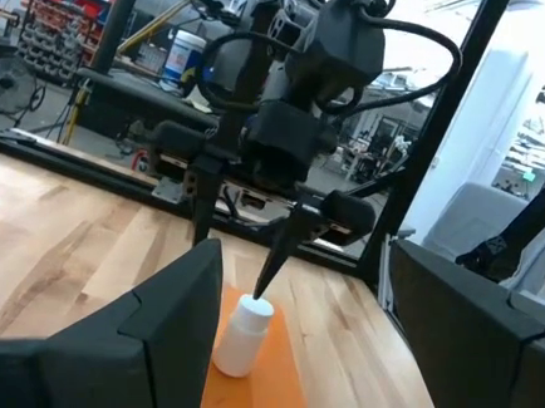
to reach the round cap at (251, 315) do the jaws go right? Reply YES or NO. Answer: NO
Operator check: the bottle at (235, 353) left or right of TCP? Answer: left
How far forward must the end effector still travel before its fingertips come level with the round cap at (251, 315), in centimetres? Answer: 22.8
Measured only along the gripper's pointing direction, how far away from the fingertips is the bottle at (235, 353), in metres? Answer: 0.217
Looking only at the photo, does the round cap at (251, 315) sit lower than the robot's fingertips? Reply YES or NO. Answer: YES
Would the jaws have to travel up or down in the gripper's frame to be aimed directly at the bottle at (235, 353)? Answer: down
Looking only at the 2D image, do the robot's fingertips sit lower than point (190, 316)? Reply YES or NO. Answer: NO
